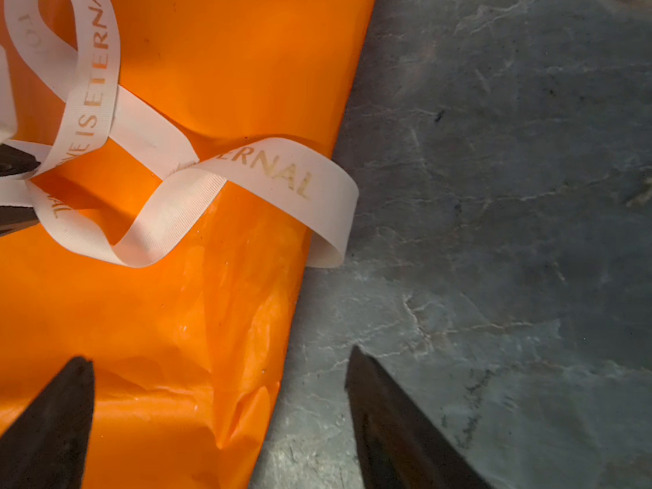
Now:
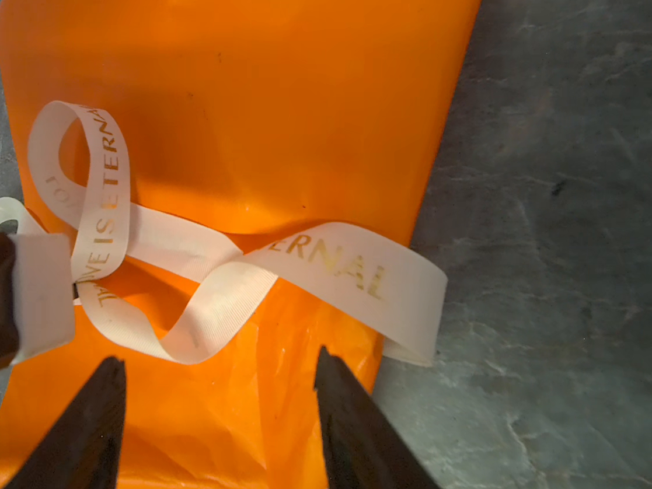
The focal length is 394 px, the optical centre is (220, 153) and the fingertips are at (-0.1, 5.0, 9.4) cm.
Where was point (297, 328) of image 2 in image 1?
[239, 241]
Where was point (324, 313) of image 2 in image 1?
[262, 224]
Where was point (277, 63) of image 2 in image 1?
[224, 13]
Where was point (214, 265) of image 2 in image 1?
[172, 170]
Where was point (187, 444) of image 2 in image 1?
[138, 362]
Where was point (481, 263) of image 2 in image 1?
[385, 179]
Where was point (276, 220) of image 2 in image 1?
[226, 133]
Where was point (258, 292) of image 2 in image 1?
[206, 198]
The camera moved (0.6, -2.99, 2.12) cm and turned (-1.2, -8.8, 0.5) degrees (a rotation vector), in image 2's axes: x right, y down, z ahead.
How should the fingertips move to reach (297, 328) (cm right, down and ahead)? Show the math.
In image 1: (239, 241)
Lens distortion: small
Corrected for the turn = (239, 241) rotated by (1.2, 8.8, -0.5) degrees = (301, 234)
Disparity in y = 234 - 328 = -94 px
Pixels from centre = 234 - 153 = 81 px
Depth = (focal length * move down - pixels from centre * move ahead) / disparity = (394 * (-2.99) - 81 * 2.12) / (-94) = (-1178.06 - 171.72) / (-94) = -1349.78 / (-94) = 14.4 cm
Right of the camera: about 2.8 cm
Down from the camera: about 6.0 cm
Offset = (right, down, depth) - fingertips = (2.8, 6.0, 14.4) - (-0.1, 5.0, 9.4) = (2.9, 1.0, 5.0) cm
Is that point where the fingertips would close? no
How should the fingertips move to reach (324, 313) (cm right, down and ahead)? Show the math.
In image 1: (262, 224)
Lens distortion: small
Corrected for the turn = (262, 224) rotated by (1.2, 8.8, -0.5) degrees = (325, 217)
Disparity in y = 217 - 313 = -96 px
Pixels from centre = 217 - 153 = 64 px
Depth = (focal length * move down - pixels from centre * move ahead) / disparity = (394 * (-2.99) - 64 * 2.12) / (-96) = (-1178.06 - 135.68) / (-96) = -1313.74 / (-96) = 13.7 cm
Right of the camera: about 3.6 cm
Down from the camera: about 5.3 cm
Offset = (right, down, depth) - fingertips = (3.6, 5.3, 13.7) - (-0.1, 5.0, 9.4) = (3.7, 0.3, 4.3) cm
Is that point where the fingertips would close? no
